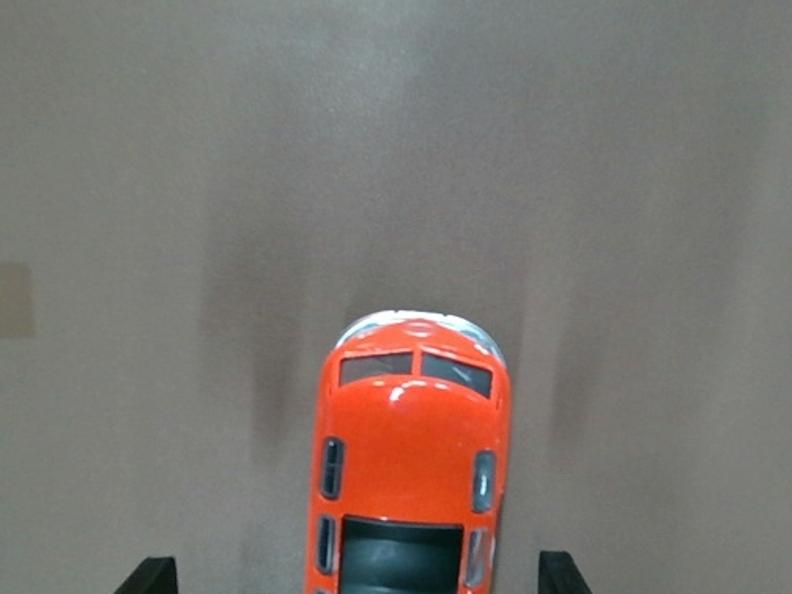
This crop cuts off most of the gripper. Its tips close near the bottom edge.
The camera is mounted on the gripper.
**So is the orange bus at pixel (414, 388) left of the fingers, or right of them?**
right

